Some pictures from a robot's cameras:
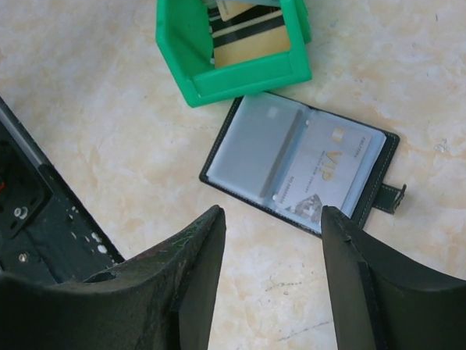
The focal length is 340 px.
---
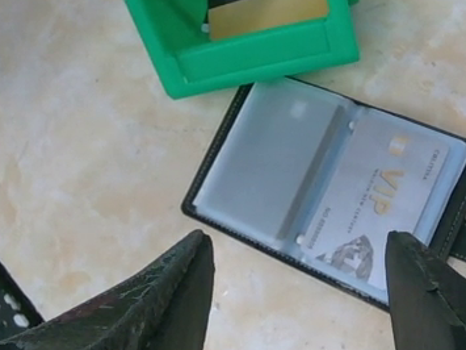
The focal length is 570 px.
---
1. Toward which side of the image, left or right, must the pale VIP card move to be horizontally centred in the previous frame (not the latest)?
Left.
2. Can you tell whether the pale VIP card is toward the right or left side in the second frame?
Right.
